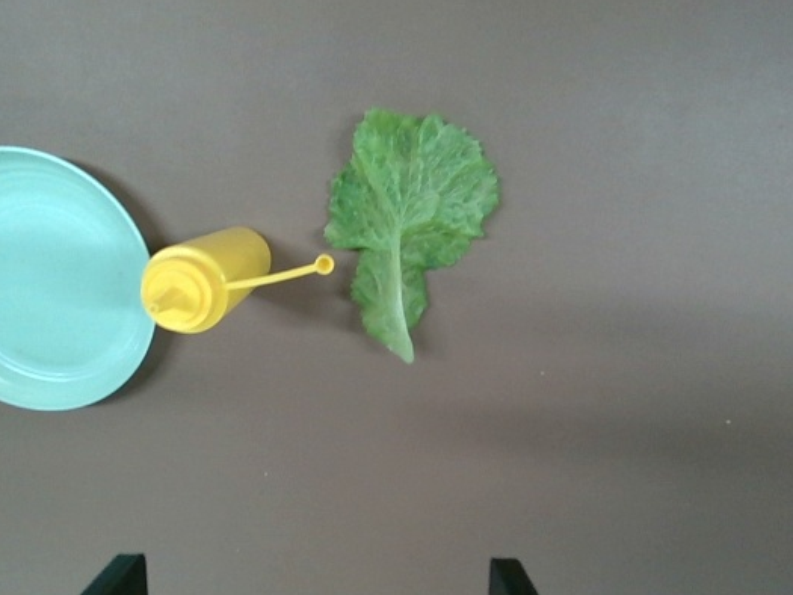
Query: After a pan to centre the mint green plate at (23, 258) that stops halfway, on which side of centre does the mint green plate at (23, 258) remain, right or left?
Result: Left.
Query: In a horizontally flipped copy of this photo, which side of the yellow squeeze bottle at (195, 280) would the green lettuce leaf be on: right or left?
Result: Left.
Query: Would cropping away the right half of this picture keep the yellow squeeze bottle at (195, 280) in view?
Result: Yes.
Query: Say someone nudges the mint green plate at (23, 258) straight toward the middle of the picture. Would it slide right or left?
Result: Right.
